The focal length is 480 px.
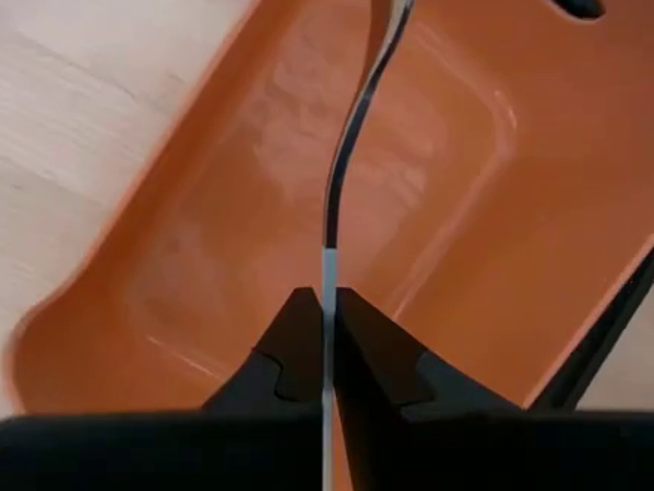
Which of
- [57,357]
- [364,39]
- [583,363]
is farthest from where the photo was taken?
[583,363]

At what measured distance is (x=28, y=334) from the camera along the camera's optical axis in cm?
12.8

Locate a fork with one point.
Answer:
(355, 113)

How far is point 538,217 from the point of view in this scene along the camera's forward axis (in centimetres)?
19.2

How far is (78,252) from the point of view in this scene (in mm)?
195

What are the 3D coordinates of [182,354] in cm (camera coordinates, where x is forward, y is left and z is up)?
(21.3, 6.6, -4.9)

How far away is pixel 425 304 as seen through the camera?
0.727 ft

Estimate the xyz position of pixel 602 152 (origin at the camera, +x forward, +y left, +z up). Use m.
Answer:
(0.177, -0.094, 0.032)

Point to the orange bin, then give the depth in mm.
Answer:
(512, 226), 202 mm

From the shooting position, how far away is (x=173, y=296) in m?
0.21

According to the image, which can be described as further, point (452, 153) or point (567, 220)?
point (452, 153)

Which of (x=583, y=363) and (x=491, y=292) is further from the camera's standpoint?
(x=583, y=363)

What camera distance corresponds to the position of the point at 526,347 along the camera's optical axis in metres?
0.17

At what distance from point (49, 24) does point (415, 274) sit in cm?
18.6

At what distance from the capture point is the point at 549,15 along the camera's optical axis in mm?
167

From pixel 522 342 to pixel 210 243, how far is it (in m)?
0.13

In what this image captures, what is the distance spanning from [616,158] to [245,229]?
13.9 centimetres

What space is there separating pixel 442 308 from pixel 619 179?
0.08m

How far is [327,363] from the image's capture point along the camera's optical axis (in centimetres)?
9.1
